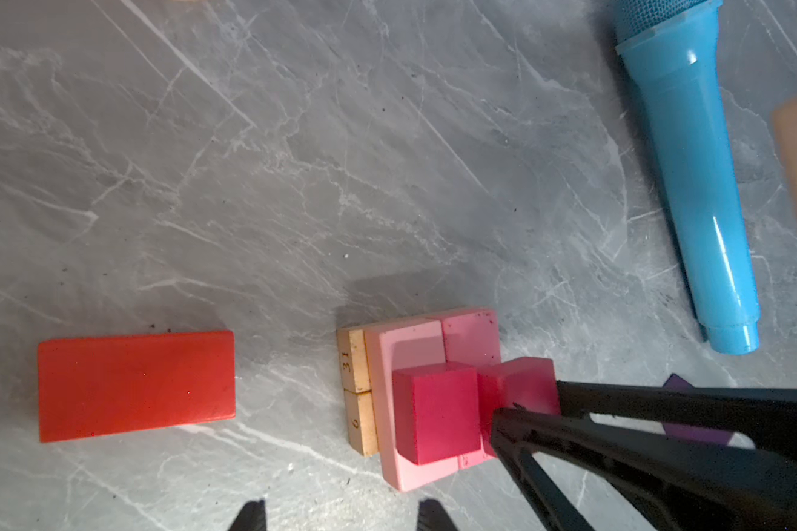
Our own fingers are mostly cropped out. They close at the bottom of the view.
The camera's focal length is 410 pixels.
Query: Looking down from my wrist, is the smooth blue plastic microphone seen at (666, 5) off to my left?
Result: no
Query: Relative to the hand, does the placed magenta cube seen at (436, 391) fall on the left or right?
Result: right
Query: What's the depth of the smooth blue plastic microphone seen at (666, 5) in this frame?
Result: about 0.226 meters
Query: Would the gripper still be short of the placed magenta cube seen at (436, 391) after advancing 0.11 meters in the direction it points?
Result: no
